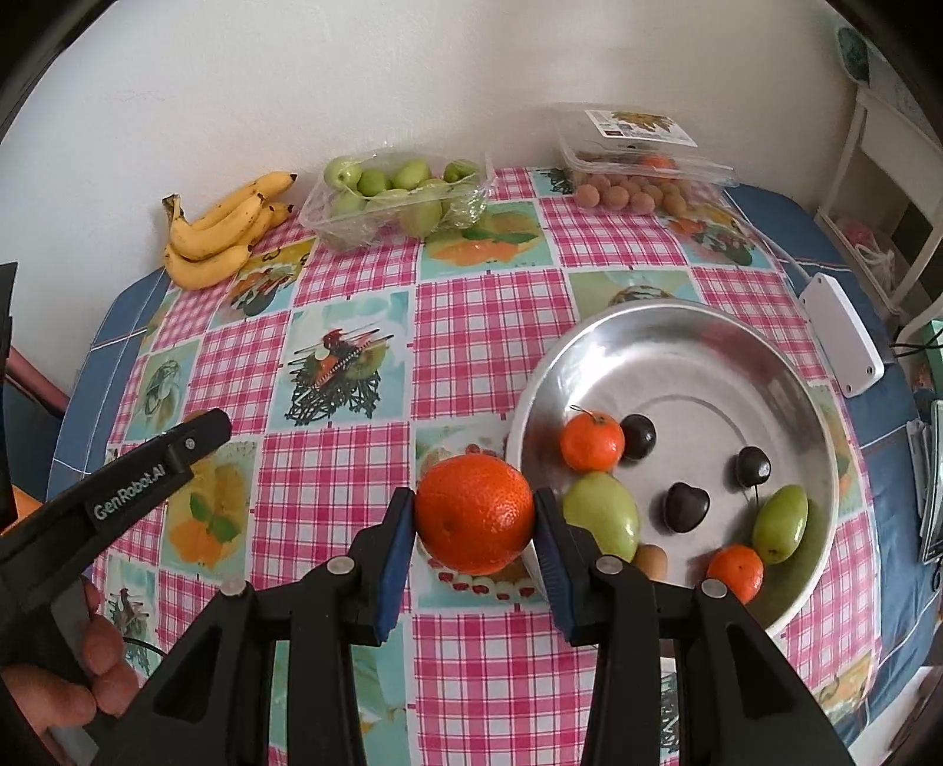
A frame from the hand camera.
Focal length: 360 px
If this photo were flipped left-to-right, on which side would the steel bowl near (715, 389) appear, left or right?
Left
Laying a cloth over one half of the frame, right or left, which half leaves the part of the steel bowl near (715, 389) covered?
Right
